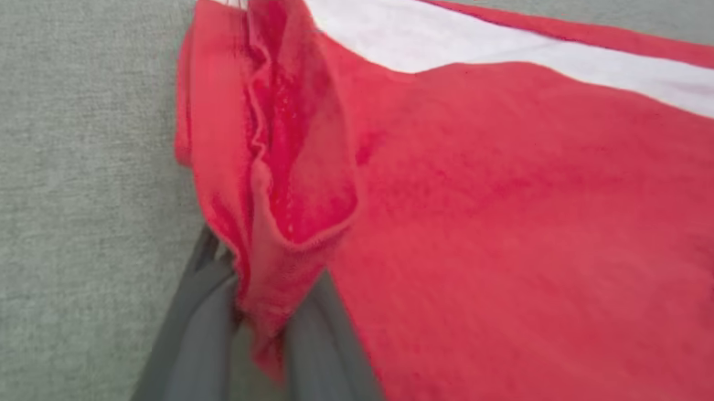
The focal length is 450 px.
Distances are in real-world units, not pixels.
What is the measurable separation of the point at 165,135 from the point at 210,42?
3.9cm

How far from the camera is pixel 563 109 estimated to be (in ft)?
0.61

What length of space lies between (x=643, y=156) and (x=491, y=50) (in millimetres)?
69

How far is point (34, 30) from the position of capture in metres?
0.14

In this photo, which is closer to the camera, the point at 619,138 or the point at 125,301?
the point at 125,301

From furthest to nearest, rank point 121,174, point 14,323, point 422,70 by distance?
point 422,70, point 121,174, point 14,323

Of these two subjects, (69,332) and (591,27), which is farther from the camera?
(591,27)

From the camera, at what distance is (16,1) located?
0.14 m

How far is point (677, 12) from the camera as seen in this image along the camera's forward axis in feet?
0.93

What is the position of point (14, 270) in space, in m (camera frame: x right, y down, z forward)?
(-0.082, 0.018, 0.096)

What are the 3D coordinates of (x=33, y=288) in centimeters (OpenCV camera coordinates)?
(-7.6, 2.2, 9.5)

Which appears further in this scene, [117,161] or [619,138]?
[619,138]

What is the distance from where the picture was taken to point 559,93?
0.19 meters

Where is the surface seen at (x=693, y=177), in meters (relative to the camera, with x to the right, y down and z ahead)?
(0.123, -0.009, 0.187)

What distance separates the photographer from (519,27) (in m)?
0.22

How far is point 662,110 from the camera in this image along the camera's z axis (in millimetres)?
205

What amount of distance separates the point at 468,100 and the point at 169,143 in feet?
0.35

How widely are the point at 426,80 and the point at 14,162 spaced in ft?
0.46

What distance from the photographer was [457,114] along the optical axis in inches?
6.48

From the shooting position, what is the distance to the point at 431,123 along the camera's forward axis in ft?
0.51

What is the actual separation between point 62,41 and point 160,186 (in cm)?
7.2

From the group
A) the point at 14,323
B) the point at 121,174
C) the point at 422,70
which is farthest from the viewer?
the point at 422,70

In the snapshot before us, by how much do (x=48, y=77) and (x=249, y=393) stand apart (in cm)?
11.5
